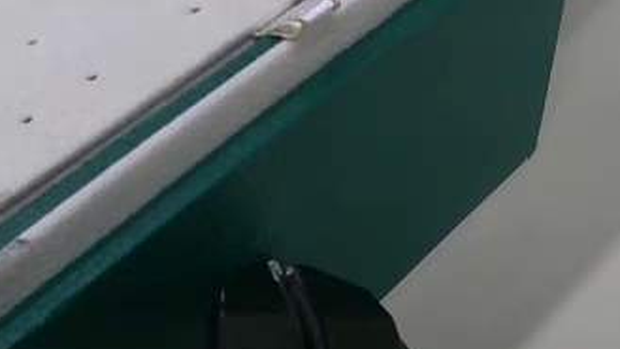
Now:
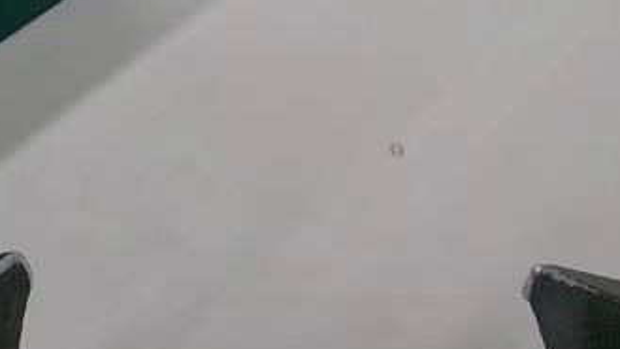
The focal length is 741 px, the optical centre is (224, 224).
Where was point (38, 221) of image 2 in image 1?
out of view
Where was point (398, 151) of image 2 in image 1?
out of view
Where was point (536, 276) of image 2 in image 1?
on the gripper
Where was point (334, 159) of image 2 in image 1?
out of view
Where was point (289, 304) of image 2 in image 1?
out of view
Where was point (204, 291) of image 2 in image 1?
out of view
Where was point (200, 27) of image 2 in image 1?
out of view
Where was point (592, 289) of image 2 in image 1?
on the gripper
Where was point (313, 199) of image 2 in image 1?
out of view
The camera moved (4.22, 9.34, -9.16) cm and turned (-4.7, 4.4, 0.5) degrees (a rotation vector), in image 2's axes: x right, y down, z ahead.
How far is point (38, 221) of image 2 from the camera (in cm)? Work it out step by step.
Match in image 1: out of view, so can't triangulate
Estimated depth ~ 18.4 cm
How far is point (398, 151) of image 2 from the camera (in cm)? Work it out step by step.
Match in image 1: out of view, so can't triangulate
Estimated depth ~ 17.9 cm
